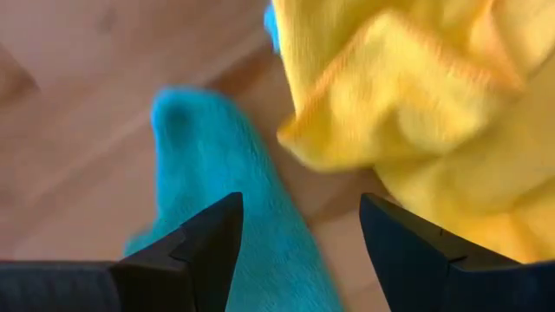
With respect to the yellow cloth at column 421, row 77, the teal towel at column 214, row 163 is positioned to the left in the frame.
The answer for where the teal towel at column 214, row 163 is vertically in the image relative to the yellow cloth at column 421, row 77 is down.
